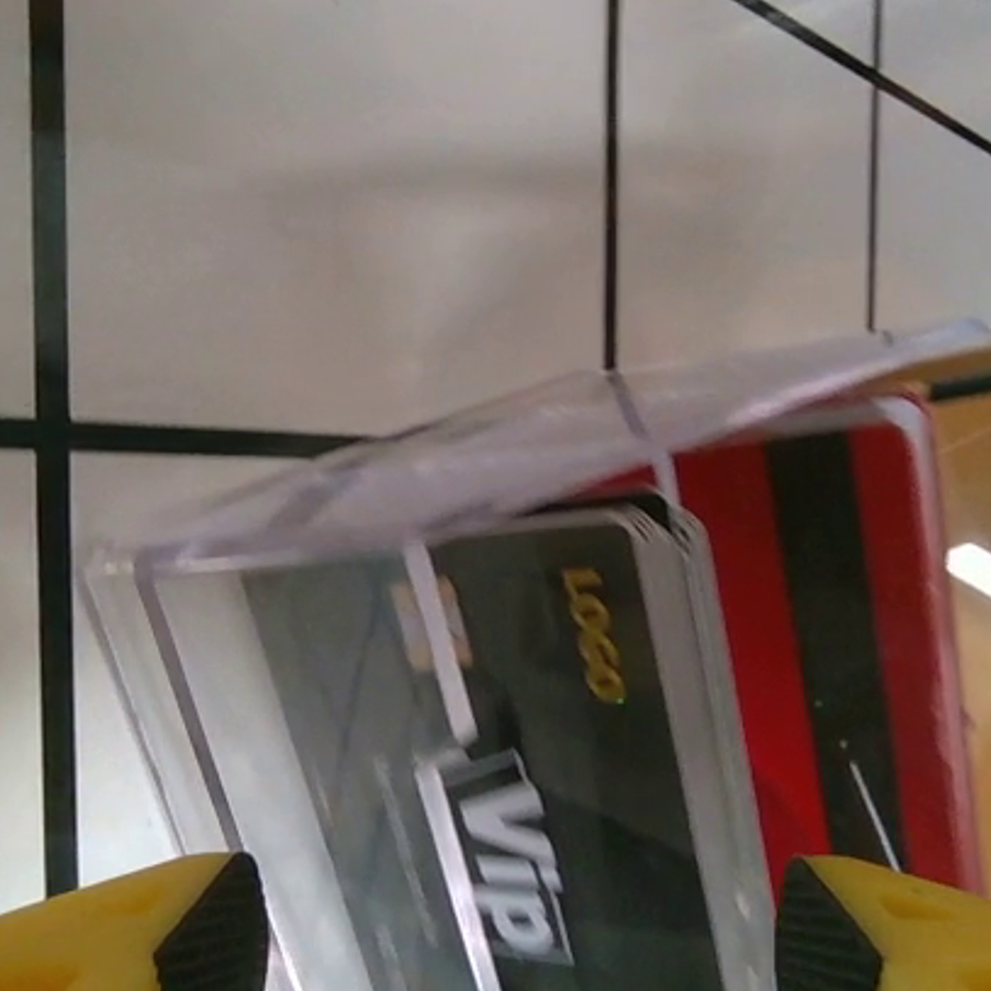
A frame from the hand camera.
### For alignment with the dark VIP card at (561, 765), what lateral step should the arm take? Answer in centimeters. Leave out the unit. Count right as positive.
0.5

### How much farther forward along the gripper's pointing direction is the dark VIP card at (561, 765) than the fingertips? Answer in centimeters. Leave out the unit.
2.1

